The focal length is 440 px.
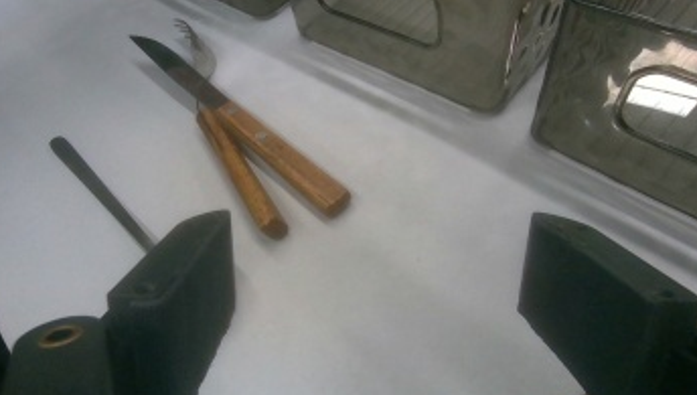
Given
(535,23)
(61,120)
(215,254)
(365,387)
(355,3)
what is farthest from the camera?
(61,120)

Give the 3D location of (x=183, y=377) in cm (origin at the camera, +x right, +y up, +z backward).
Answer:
(-2.7, -3.0, -7.1)

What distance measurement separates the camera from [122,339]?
0.211 feet

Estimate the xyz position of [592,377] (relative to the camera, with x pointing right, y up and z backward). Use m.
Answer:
(0.043, -0.032, -0.078)

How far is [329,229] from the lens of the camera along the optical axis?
21.0 centimetres

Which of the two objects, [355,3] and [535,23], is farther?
[355,3]

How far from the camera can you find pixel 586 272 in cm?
7.9

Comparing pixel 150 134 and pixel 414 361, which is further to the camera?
pixel 150 134

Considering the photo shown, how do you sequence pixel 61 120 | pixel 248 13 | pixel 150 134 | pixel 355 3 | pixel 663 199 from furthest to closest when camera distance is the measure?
1. pixel 248 13
2. pixel 61 120
3. pixel 150 134
4. pixel 355 3
5. pixel 663 199

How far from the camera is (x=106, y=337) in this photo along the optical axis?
6.4cm

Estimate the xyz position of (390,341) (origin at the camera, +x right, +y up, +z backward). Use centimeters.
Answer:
(1.7, -5.8, -17.6)

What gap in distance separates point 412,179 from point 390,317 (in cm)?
7.2

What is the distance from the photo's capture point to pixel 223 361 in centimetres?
18.0

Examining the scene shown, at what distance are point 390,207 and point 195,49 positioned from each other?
0.186m

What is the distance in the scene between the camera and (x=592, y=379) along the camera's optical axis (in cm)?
7.8

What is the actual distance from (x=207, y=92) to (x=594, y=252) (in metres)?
0.232

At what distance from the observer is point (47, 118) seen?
0.292 metres

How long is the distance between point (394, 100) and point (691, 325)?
0.668ft

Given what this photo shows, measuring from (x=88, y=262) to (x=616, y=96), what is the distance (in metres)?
0.252

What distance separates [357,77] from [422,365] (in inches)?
6.75

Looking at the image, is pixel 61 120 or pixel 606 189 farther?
pixel 61 120

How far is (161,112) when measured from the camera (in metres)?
0.278

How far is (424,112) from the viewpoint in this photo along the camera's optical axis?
245 millimetres
